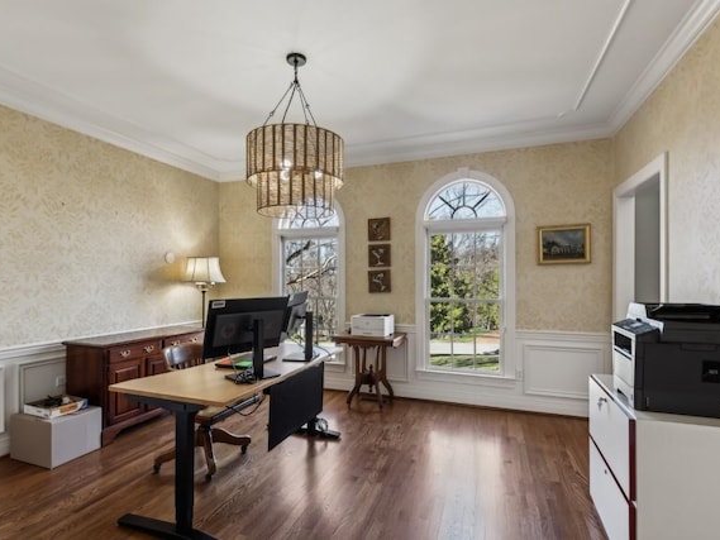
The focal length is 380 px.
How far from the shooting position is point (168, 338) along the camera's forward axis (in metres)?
3.65

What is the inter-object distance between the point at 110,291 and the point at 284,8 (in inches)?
120

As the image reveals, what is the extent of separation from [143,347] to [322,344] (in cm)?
206

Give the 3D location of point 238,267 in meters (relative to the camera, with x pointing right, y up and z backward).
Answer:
(-1.63, 0.03, -5.09)

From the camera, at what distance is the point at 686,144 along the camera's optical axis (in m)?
2.34

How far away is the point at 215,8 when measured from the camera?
2.09 metres

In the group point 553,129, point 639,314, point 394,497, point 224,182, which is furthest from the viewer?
point 224,182

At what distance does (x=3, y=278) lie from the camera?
2.87 meters

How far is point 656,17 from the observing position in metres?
2.19

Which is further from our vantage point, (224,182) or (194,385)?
(224,182)

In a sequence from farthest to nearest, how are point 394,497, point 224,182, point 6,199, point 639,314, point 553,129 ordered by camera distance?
point 224,182, point 553,129, point 6,199, point 394,497, point 639,314

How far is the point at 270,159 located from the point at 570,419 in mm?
3607

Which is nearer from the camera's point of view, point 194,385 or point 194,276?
point 194,385

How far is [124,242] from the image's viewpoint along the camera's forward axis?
12.6 ft

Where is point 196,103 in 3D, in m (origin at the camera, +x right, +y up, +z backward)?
(-1.39, 1.42, -3.22)

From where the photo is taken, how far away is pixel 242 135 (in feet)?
13.1

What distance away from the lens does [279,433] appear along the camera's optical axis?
252cm

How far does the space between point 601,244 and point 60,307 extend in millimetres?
4970

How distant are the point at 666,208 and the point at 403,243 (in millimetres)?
2365

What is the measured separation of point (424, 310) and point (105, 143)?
3.65 m

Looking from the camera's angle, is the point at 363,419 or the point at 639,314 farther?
the point at 363,419

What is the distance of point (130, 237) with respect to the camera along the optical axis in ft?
12.8

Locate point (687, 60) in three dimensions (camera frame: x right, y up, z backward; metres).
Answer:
(1.96, 1.26, -2.33)
